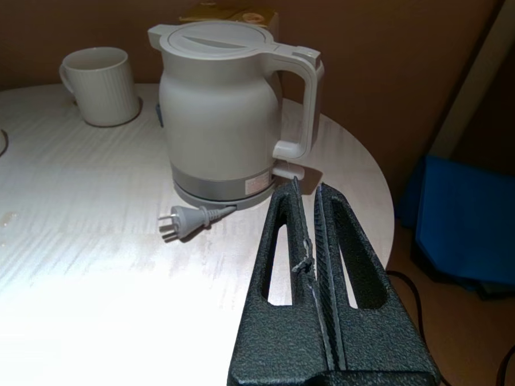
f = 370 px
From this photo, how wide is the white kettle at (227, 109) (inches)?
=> 6.7 in
